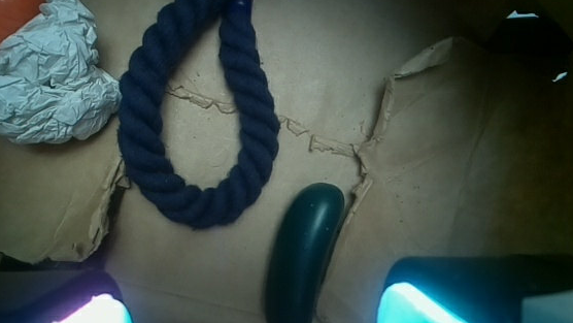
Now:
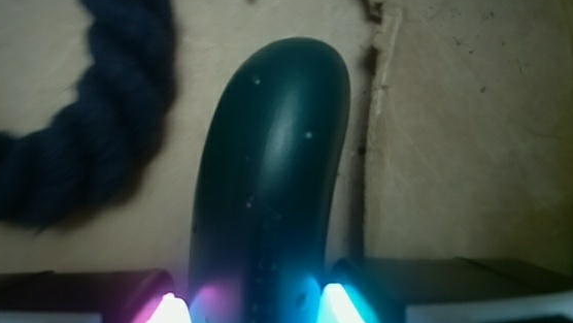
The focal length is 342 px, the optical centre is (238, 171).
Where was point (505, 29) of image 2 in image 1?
[422, 196]
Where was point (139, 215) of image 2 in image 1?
[234, 231]
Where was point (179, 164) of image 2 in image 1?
[257, 214]
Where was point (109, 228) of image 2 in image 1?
[220, 233]
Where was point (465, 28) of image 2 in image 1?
[402, 191]
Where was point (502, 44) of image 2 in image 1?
[418, 203]
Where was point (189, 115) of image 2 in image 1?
[268, 194]
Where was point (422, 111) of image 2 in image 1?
[368, 223]
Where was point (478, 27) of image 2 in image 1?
[409, 192]
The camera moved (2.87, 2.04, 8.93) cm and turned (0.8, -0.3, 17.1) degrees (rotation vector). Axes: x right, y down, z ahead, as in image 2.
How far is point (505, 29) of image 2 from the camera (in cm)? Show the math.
Match in image 1: (422, 196)
Lens distortion: too large to triangulate
Estimated depth ≈ 7.4 cm
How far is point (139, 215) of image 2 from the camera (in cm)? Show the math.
Match in image 1: (234, 231)
Lens distortion: small
Corrected for the turn = (234, 231) rotated by (-0.8, 0.3, -17.1) degrees = (254, 234)
Parallax in x = 254 - 139 = 115 px
Pixels from centre = 254 - 238 = 16 px
Depth = (focal length * move right - pixels from centre * move ahead) / parallax = (342 * 2.87 - 16 * 8.93) / 115 = (981.54 - 142.88) / 115 = 838.66 / 115 = 7.3 cm
